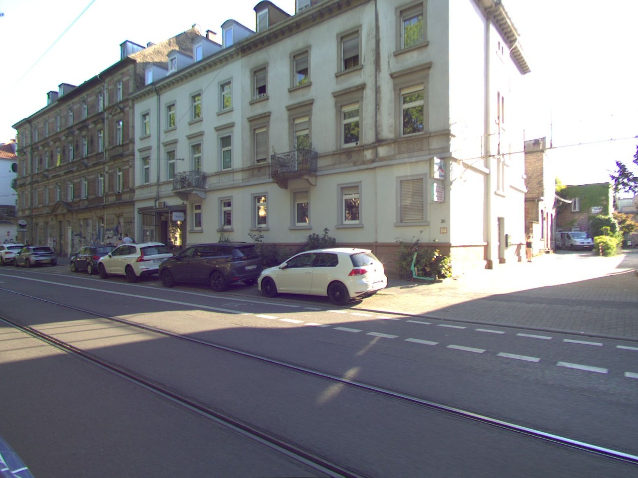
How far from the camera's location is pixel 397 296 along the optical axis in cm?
1137

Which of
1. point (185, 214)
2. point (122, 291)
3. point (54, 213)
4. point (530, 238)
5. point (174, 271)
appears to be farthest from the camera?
point (54, 213)

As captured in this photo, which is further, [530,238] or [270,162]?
[530,238]

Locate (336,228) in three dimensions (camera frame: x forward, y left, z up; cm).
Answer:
(1848, -79, 45)

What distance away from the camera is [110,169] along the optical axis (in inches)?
1254

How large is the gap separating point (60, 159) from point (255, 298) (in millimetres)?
36417

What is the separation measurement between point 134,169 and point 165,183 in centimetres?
450

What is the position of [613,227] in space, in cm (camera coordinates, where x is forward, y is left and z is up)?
(4179, -2994, 113)

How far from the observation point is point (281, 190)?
20.6 meters

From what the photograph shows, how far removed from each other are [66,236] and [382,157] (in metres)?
34.8

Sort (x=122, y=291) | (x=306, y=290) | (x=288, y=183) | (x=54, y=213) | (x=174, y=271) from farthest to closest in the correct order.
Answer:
1. (x=54, y=213)
2. (x=288, y=183)
3. (x=174, y=271)
4. (x=122, y=291)
5. (x=306, y=290)

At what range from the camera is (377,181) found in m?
17.0

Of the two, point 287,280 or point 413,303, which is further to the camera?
point 287,280

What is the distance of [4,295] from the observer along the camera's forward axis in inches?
454

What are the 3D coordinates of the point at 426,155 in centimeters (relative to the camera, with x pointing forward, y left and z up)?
(1555, -415, 313)

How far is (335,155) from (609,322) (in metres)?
12.8

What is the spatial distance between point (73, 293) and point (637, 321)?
14.4 meters

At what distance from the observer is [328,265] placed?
10856 mm

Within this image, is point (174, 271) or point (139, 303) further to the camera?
point (174, 271)

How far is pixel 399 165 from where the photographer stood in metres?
16.4

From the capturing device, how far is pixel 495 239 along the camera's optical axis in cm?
1957

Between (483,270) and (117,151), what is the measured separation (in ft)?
91.0

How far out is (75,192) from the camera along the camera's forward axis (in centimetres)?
3628
